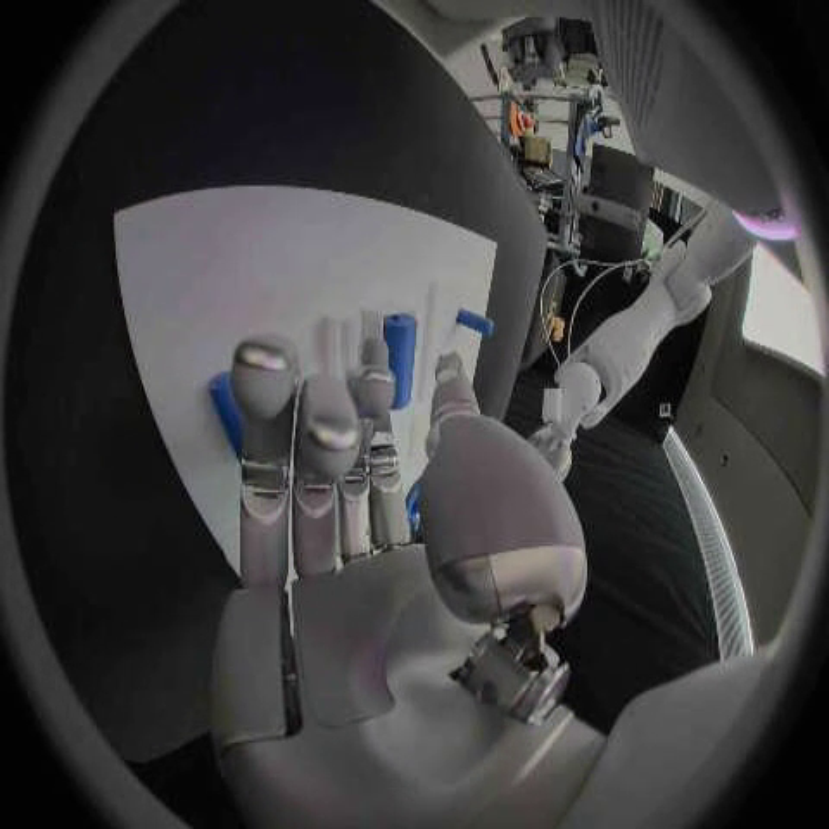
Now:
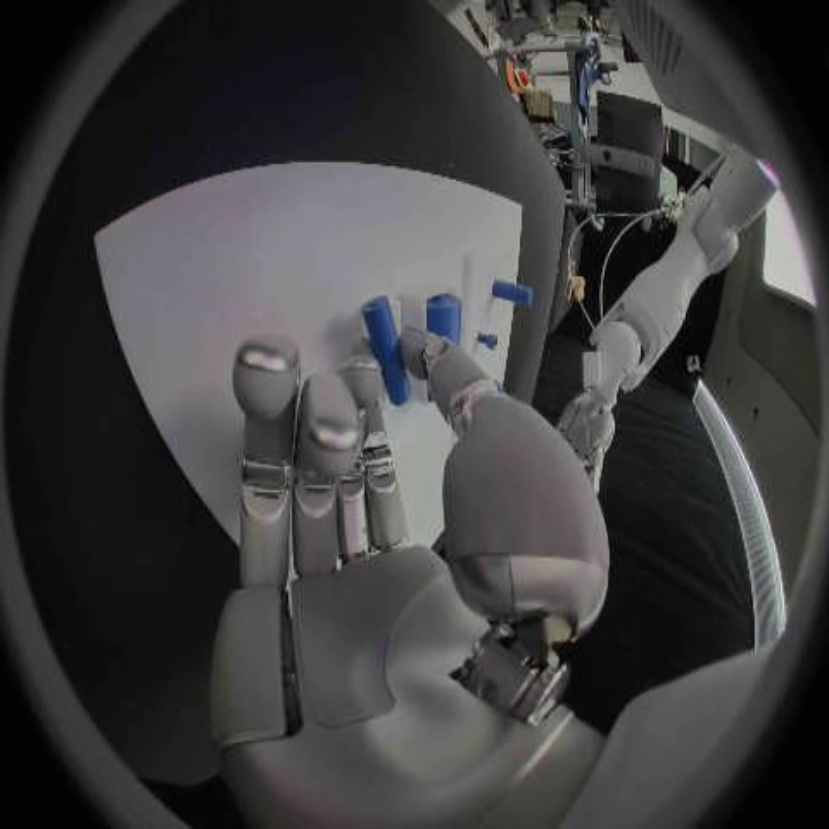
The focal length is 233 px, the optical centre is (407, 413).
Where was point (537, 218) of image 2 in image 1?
[511, 257]
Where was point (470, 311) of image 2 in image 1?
[432, 334]
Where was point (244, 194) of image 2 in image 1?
[245, 207]
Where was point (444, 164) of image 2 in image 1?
[421, 201]
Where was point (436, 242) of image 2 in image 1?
[405, 269]
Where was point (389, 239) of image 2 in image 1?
[362, 262]
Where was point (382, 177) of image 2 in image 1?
[362, 207]
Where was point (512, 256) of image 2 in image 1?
[482, 290]
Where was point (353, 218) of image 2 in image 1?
[332, 240]
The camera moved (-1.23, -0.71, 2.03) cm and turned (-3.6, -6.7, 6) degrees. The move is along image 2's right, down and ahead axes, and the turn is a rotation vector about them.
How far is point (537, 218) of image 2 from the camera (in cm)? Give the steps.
Same point in image 1: (511, 257)
Lens distortion: too large to triangulate
Estimated depth ~ 30.6 cm
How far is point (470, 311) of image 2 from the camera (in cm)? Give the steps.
Same point in image 1: (432, 334)
Lens distortion: too large to triangulate
Estimated depth ~ 21.1 cm
